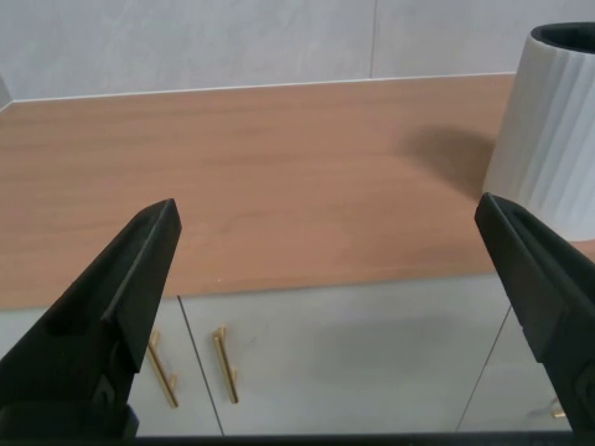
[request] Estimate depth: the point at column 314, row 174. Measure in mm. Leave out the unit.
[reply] 582
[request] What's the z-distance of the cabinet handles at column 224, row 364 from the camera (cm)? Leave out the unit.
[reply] 48.6
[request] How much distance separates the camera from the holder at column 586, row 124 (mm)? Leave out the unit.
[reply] 380
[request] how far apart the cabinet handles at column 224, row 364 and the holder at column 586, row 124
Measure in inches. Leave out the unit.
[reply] 18.3
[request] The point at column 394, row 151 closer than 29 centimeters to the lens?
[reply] Nope
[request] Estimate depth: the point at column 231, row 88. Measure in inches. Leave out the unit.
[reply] 35.3
